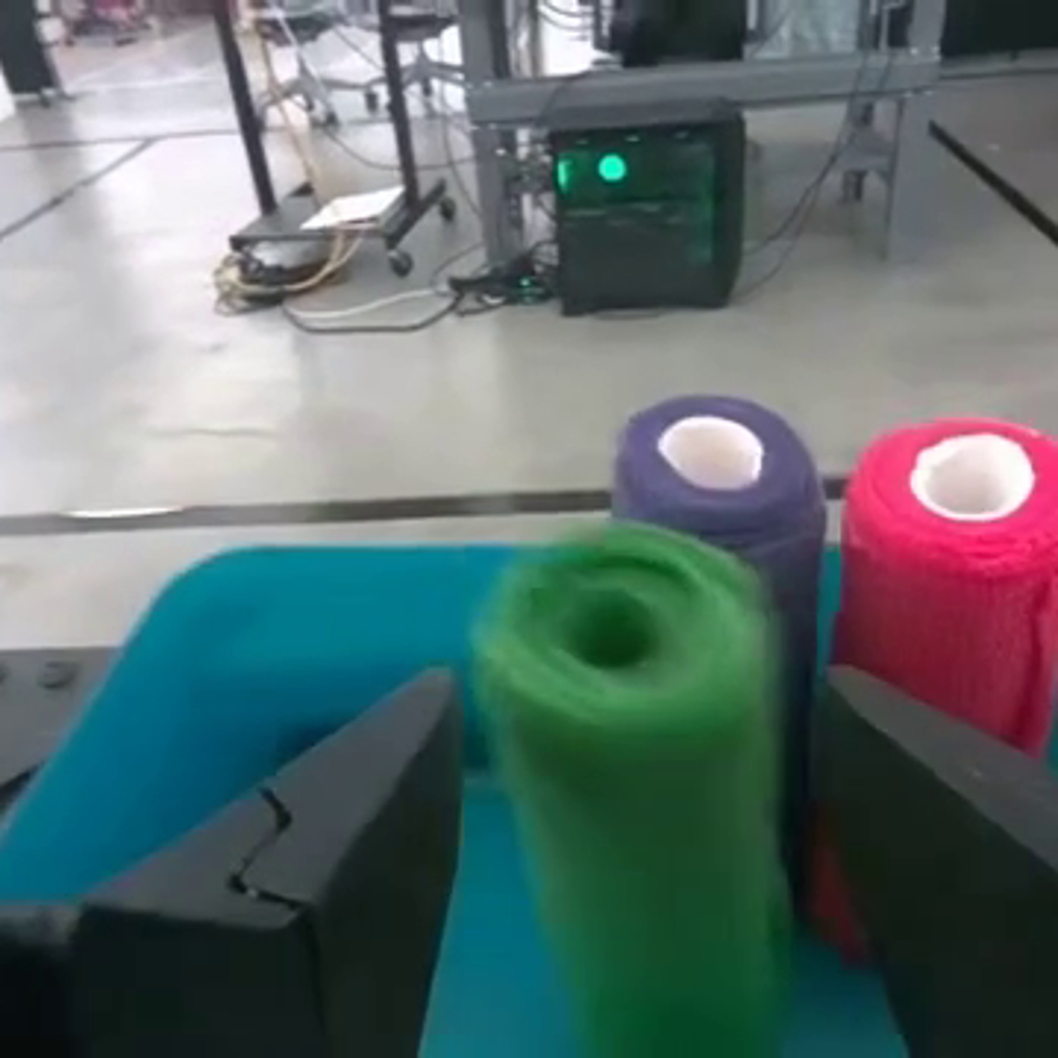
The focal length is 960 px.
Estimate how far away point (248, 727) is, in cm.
22.4
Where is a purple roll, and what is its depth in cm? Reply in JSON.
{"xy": [718, 474], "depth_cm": 15.1}
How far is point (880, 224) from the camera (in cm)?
292.5
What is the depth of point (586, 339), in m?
2.426
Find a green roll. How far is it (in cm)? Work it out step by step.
Position in the image: (621, 650)
Endpoints: (511, 801), (775, 784)
Size in pixels = √((775 − 511)² + (801 − 784)²) = 265 px
Actual size ≈ 3.0 cm
Distance from the camera = focal length × actual size / size in pixels = 960 × 3.0 / 265 = 10.9 cm
